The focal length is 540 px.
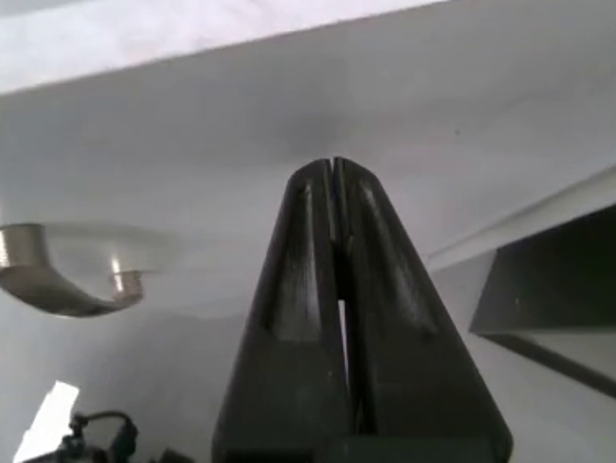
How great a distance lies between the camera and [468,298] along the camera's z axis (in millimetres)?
934

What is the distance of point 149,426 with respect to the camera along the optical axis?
0.818 m

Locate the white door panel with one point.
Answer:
(461, 69)

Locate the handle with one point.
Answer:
[36,285]

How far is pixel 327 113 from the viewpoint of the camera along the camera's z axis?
0.146 m

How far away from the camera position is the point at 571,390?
0.877 m
